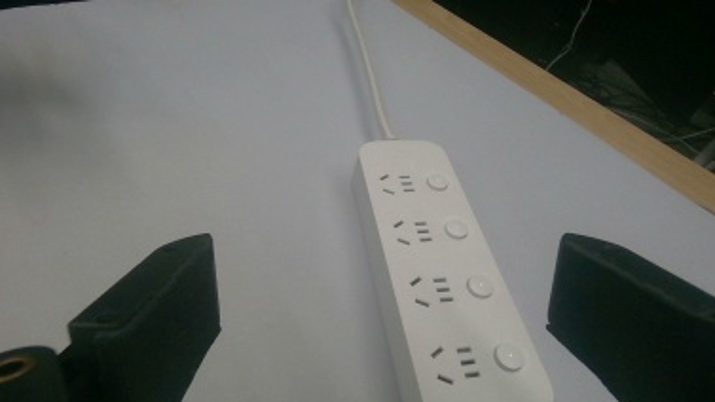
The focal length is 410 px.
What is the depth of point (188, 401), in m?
0.21
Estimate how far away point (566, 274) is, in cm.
9.2
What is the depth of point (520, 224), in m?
0.31
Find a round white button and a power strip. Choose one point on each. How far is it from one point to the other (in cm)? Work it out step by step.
Round white button: at (509, 355), depth ≈ 20.5 cm
Power strip: at (475, 391), depth ≈ 19.3 cm
Difference across the image ≈ 2.5 cm
Depth difference = 20.5 - 19.3 = 1.2 cm
Distance = √(difference across the image² + depth difference²) = √(2.5² + 1.2²) = 2.8 cm
